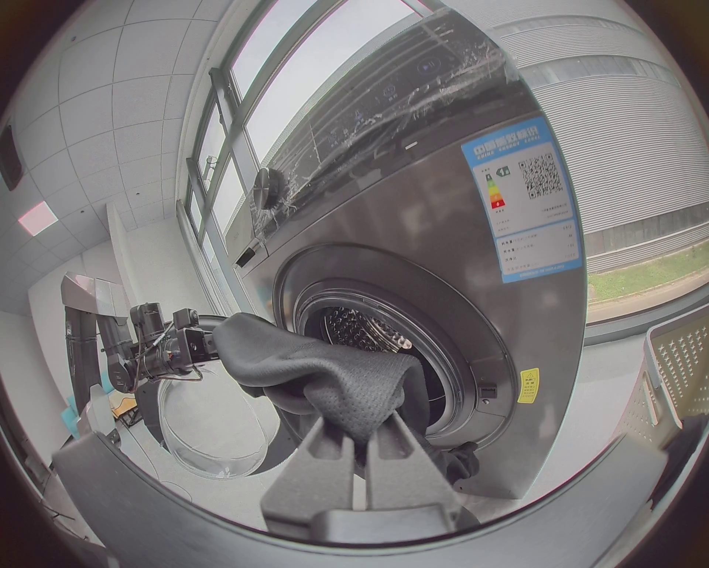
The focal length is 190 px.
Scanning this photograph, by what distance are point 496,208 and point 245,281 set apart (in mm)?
500

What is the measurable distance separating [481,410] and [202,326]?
507 millimetres

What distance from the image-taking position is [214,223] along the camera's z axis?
2288 mm

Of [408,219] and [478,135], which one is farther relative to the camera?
[408,219]

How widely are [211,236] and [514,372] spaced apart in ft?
10.422

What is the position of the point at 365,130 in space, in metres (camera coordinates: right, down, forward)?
(0.009, -0.129, 0.135)

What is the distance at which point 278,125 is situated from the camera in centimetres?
101.2

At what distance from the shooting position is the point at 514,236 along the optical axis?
4.49 inches

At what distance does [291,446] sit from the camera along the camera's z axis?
39.9cm

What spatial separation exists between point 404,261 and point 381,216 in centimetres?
4.8

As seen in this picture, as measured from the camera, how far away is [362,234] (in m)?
0.192

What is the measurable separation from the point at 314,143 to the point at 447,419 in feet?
1.307

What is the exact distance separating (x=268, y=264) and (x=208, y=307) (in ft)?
12.598

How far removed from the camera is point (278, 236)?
27.4cm

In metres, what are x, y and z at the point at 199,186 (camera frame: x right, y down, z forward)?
(-2.260, -1.408, 2.131)

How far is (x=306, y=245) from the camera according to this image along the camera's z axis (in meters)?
0.248

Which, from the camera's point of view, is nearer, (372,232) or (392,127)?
(392,127)

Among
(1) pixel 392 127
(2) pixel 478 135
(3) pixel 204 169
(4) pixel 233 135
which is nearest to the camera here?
(2) pixel 478 135

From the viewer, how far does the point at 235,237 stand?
0.374 meters

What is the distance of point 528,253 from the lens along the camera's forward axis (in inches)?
4.38

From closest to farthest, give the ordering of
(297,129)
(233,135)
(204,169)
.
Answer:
(297,129)
(233,135)
(204,169)

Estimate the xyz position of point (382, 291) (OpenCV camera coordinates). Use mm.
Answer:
(31, 10, 219)
